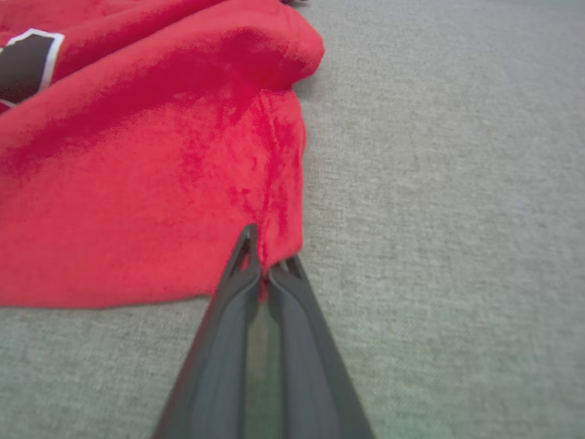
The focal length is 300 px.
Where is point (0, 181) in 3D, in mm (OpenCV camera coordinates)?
(-99, -13, 90)

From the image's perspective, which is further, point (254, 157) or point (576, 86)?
point (576, 86)

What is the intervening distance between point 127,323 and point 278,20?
0.131 meters

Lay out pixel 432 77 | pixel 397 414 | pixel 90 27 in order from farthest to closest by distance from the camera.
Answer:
pixel 432 77 > pixel 90 27 > pixel 397 414

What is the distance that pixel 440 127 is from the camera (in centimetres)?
13.9

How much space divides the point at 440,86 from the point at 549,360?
5.11 inches

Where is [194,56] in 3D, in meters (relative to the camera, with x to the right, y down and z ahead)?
(-0.037, -0.063, 0.109)

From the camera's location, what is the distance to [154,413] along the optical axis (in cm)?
7.6

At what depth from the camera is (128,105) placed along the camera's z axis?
106mm

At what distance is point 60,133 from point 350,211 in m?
0.107

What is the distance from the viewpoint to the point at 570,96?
0.532 ft

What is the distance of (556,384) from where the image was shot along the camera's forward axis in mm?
88

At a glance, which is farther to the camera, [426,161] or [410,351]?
[426,161]

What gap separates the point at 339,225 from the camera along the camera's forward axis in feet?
0.351

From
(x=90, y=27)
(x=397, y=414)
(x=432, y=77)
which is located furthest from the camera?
(x=432, y=77)

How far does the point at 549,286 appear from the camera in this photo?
0.336 ft

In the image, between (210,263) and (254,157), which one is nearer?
(210,263)

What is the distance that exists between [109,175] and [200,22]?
2.72 inches

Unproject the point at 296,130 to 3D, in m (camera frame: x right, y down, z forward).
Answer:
(0.001, -0.036, 0.119)

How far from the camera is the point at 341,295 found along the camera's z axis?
95 millimetres

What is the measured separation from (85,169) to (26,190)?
0.066 feet

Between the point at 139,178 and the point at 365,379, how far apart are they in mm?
98

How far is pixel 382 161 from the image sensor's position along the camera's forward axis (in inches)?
4.92
